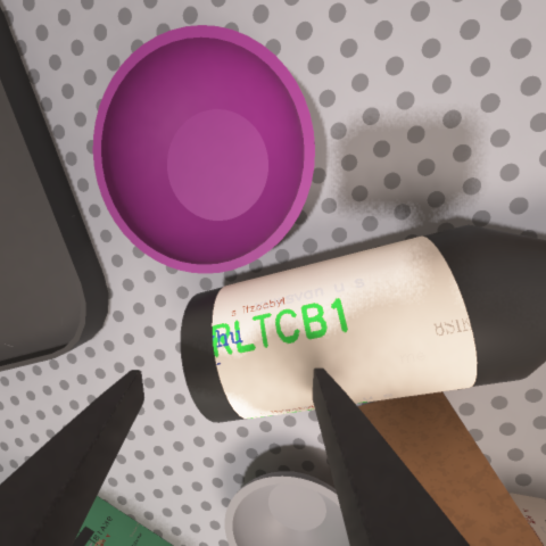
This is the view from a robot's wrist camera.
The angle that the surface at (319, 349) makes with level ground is 9 degrees.
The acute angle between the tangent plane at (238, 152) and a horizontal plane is 0 degrees.
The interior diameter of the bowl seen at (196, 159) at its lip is 10 cm.
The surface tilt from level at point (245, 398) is 17 degrees.
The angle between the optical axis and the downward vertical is 15 degrees.
